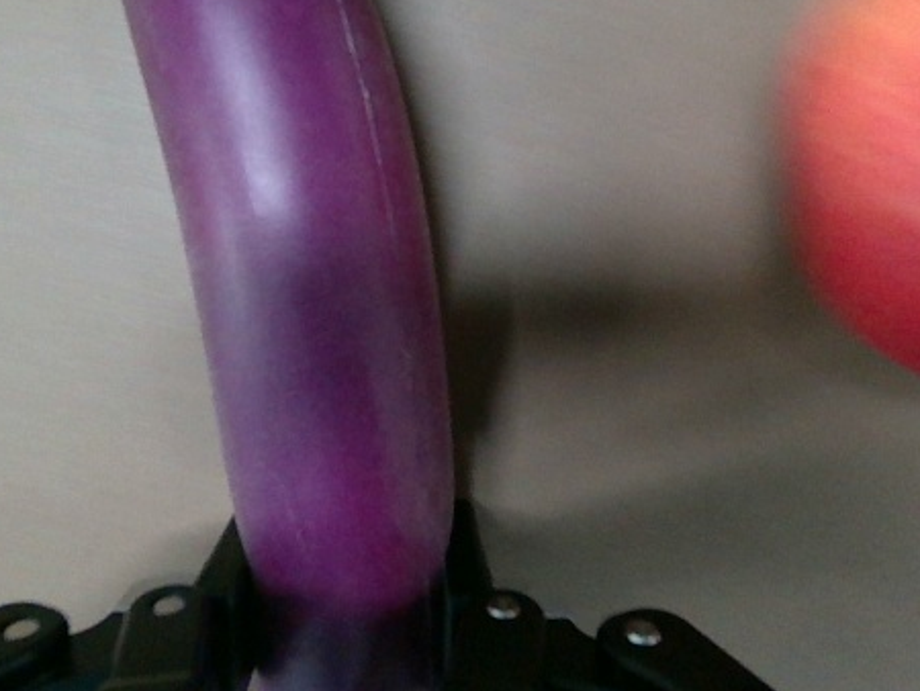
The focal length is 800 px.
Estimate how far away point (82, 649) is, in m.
0.11
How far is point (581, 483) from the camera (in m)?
0.15
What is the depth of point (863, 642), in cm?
15.2
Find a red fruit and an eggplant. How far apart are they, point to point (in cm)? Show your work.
Red fruit: pixel (918, 86), depth: about 10.0 cm
Eggplant: pixel (272, 86), depth: about 10.0 cm
Difference across the image: about 8.2 cm
Depth difference = 10.0 - 10.0 = 0.0 cm
Straight-line distance = sqrt(difference across the image^2 + depth difference^2) = sqrt(8.2^2 + 0.0^2) = 8.2 cm
